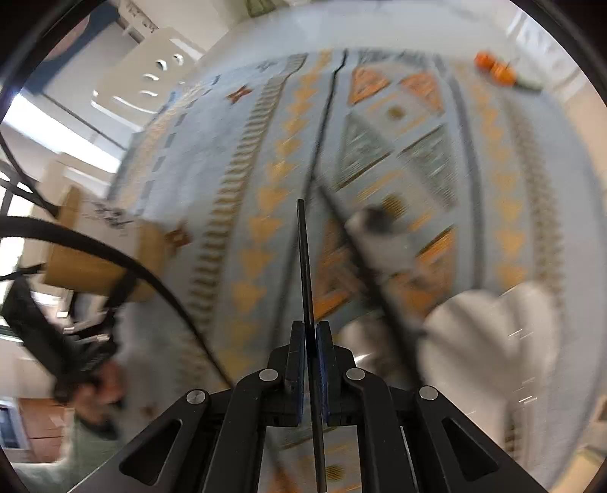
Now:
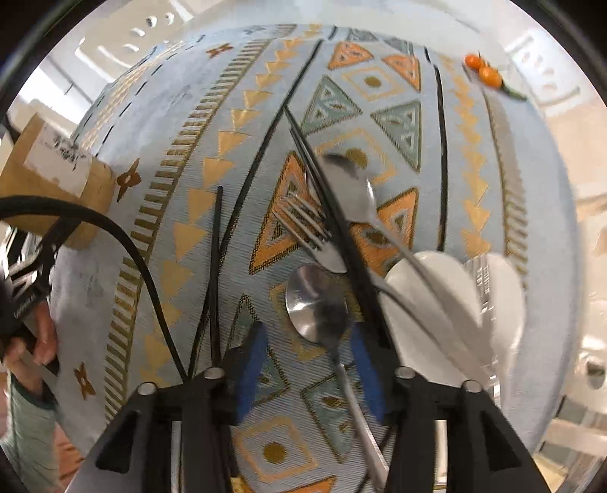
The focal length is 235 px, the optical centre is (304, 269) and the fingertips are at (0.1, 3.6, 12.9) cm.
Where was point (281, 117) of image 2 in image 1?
[316, 168]
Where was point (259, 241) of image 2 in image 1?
[314, 296]
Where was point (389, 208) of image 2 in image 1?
[429, 252]
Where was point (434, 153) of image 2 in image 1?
[466, 183]
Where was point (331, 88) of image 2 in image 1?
[357, 128]
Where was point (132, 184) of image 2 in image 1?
[183, 243]
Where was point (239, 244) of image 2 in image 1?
[297, 299]
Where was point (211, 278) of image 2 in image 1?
[274, 331]
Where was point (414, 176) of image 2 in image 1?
[451, 212]
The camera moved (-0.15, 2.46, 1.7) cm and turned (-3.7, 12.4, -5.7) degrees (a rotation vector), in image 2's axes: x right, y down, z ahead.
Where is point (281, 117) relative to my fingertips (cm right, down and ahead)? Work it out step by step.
In image 1: (316, 168)
Lens distortion: too large to triangulate
Depth by eye ≈ 15.5 cm
Right of the camera ≈ -1.8 cm
Down from the camera ≈ -11.9 cm
From the fingertips = (right, down, depth) - fingertips = (-1.8, -11.9, 15.5) - (0.1, 3.6, 12.9) = (-1.9, -15.5, 2.6) cm
Is that point where the fingertips would close? no
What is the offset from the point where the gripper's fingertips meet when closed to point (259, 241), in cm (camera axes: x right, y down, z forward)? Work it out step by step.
In image 1: (314, 296)
Lens distortion: small
Without the rotation = (314, 296) rotated by (3.7, -12.4, 5.7) degrees = (261, 279)
Parallax in y = 279 - 241 = 38 px
Pixels from centre = 279 - 269 = 10 px
Depth = (focal length * move down - pixels from centre * move ahead) / parallax = (235 * 2.46 - 10 * 1.7) / 38 = (578.1 - 17) / 38 = 561.1 / 38 = 14.8 cm
Right of the camera = (x - centre x) * depth / focal length = (259 - 304) * 14.8 / 235 = -2.8 cm
Down from the camera = (y - centre y) * depth / focal length = (241 - 269) * 14.8 / 235 = -1.8 cm
From the fingertips = (right, down, depth) - fingertips = (-2.8, -1.8, 14.8) - (0.1, 3.6, 12.9) = (-2.9, -5.4, 1.9) cm
Is that point where the fingertips would close? no
